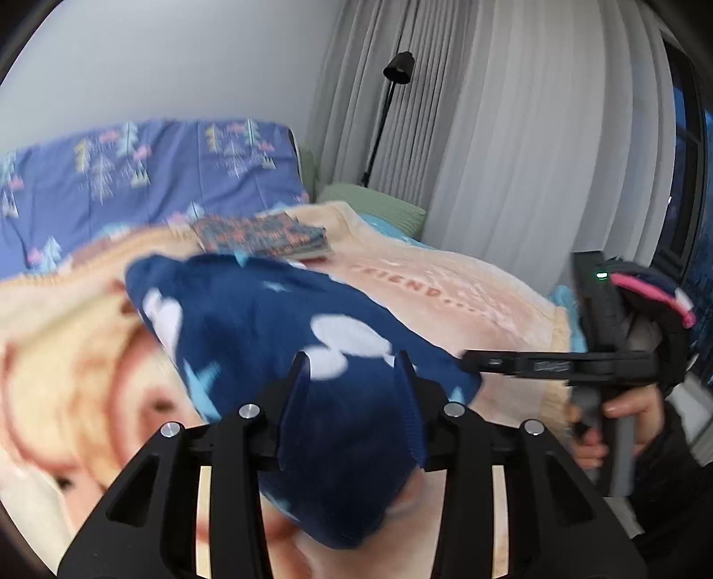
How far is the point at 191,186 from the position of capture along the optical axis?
89.0cm

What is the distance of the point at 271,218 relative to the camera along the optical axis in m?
0.590

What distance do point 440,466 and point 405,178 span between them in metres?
1.328

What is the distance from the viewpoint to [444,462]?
0.210 ft

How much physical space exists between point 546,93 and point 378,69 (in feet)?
2.824

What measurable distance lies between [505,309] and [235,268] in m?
0.465

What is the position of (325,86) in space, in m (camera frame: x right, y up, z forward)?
(-0.177, 1.243, 1.349)

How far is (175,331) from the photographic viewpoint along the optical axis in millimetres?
181

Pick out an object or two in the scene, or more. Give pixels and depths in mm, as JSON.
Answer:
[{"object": "peach blanket", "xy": [468, 284], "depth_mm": 521}, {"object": "navy fleece garment", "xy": [276, 320], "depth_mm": 192}]

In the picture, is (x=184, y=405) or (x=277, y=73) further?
(x=277, y=73)

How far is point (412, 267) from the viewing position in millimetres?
553

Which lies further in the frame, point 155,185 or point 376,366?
point 155,185

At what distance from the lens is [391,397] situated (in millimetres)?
158

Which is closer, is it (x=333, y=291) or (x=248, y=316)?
(x=248, y=316)

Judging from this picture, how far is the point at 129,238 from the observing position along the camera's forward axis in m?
0.500

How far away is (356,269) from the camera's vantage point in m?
0.510

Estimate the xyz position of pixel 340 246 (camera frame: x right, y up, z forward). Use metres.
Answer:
(-0.040, 0.125, 0.791)

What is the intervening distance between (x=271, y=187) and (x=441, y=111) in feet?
2.785
